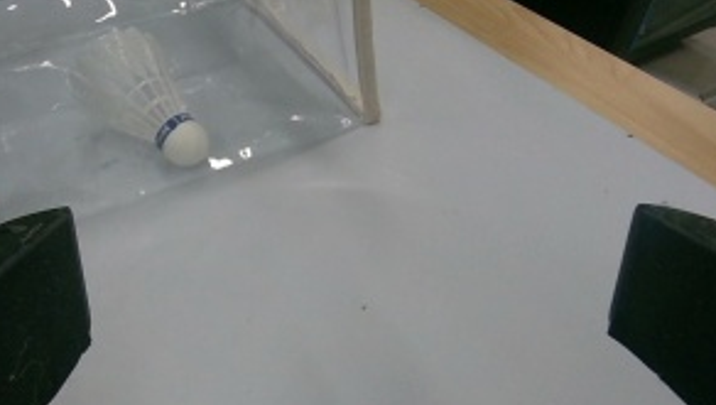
I want to know how far pixel <62, 227> is from pixel <319, 20>. (Unit: m) Tell me briefly. Answer: Pixel <319, 20> lies at a distance from pixel <62, 227> of about 0.360 m.
What's the range from the camera to pixel <668, 11>? (Unit: m) Tell me briefly. Answer: The camera is separated from pixel <668, 11> by 1.520 m.
Check if pixel <121, 185> is closer to camera than pixel <319, 20>. (yes/no) Answer: Yes.
Which is the closer of the two, pixel <560, 35> or pixel <334, 99>? Tell me briefly. Answer: Between pixel <334, 99> and pixel <560, 35>, the nearer to the camera turns out to be pixel <334, 99>.
From where this photo was taken, how far away is pixel <62, 227>? (Unit: m) Tell me briefly. Answer: The camera sees pixel <62, 227> at a depth of 0.077 m.
How far does the camera sit from pixel <599, 141>? (Unit: m) Tell me briefly. Answer: In this image, the depth of pixel <599, 141> is roughly 0.326 m.
